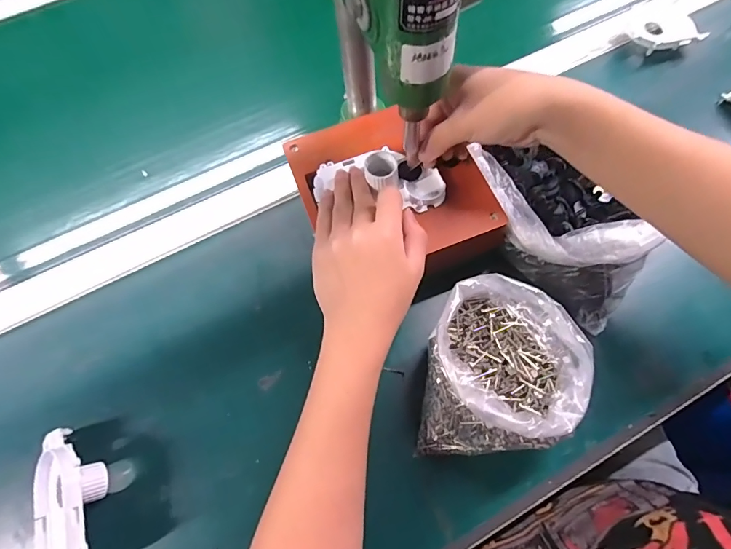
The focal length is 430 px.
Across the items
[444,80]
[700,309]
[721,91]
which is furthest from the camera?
[721,91]

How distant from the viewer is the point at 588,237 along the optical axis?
344 millimetres

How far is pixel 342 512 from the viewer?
288mm

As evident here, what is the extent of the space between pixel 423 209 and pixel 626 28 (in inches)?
14.87

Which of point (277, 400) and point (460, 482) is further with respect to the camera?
point (277, 400)

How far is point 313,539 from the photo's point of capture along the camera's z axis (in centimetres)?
27.7

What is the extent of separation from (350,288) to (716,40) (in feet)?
1.712

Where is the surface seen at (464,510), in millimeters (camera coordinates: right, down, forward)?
(77, 182, 328)

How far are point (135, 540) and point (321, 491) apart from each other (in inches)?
6.56

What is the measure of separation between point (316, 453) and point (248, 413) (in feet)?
0.344

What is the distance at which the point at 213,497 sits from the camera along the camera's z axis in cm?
34.4

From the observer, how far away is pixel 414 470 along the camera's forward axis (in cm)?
34.3

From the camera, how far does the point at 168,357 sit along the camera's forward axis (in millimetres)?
399

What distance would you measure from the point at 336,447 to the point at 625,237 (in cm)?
28.3

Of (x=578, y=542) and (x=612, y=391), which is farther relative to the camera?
(x=612, y=391)

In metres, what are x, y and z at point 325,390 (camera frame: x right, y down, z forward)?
(-0.027, 0.081, 0.302)

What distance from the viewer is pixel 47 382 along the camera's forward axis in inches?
15.84

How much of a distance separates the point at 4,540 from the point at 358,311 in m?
0.331

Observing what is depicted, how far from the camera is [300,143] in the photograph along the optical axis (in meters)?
0.386

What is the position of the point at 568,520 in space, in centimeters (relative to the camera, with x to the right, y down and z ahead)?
(15.3, 18.5, 31.4)

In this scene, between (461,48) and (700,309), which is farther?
(461,48)

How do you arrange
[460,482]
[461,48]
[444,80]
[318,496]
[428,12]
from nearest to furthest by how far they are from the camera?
[428,12] → [444,80] → [318,496] → [460,482] → [461,48]

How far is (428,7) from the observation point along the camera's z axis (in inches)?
8.27
